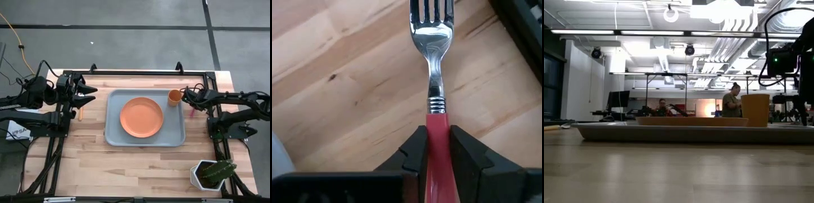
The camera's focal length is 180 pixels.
nearer the camera, the pink-handled fork at (431, 34) or the point at (382, 92):
the pink-handled fork at (431, 34)
nearer the camera, the point at (330, 43) or the point at (460, 162):
the point at (460, 162)
direct distance the pink-handled fork at (431, 34)–the point at (393, 10):
4.7 centimetres
estimated depth of the point at (490, 60):
12.1 centimetres
true distance the point at (460, 162) to the point at (490, 60):
7.8 centimetres
